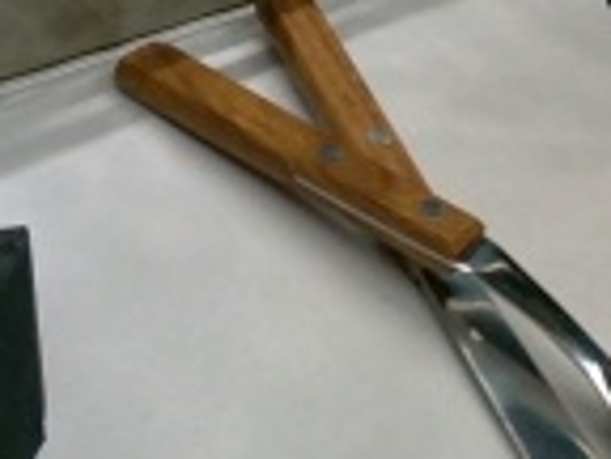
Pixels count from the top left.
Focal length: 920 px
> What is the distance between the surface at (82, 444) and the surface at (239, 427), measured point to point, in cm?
Estimated: 2.8 centimetres.
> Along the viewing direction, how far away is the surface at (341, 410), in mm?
It's roughly 179 millimetres from the lens.
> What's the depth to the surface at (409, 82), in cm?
The depth is 26.3 centimetres.
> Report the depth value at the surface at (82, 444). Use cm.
16.1 centimetres from the camera.
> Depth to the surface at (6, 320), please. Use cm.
8.9 centimetres.
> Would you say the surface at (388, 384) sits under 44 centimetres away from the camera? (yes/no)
yes
